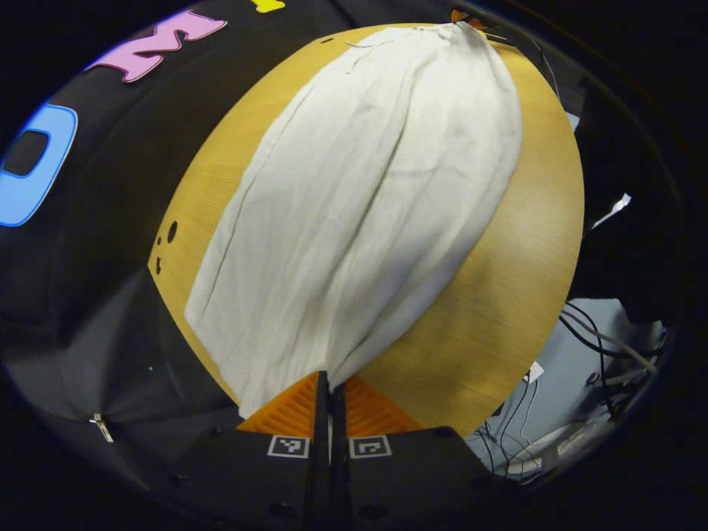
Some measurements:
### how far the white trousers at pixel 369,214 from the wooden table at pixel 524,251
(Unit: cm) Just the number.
12.6

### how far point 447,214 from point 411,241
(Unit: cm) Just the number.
3.5

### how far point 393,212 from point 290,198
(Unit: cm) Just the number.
12.2

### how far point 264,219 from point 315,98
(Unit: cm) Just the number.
24.4

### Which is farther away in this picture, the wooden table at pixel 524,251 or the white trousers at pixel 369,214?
white trousers

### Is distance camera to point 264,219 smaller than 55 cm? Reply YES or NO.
YES.

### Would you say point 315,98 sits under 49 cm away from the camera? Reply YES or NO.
YES.

